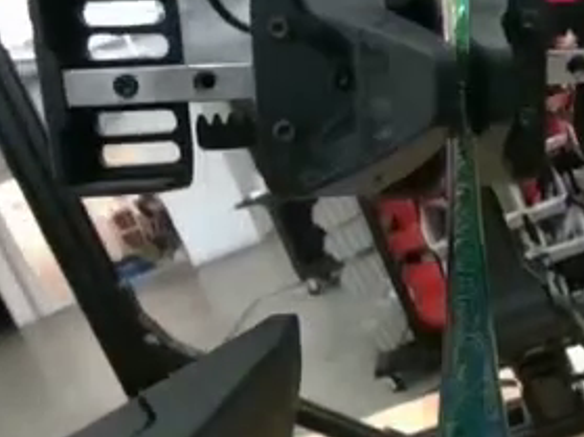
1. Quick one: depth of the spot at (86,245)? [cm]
65.4 centimeters
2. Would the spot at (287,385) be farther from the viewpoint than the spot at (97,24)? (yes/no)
no
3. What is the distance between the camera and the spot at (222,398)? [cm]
7.6 centimeters
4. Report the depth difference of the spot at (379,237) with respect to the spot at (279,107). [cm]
251.4 centimeters
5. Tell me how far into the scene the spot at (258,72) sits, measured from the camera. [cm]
17.4 centimeters
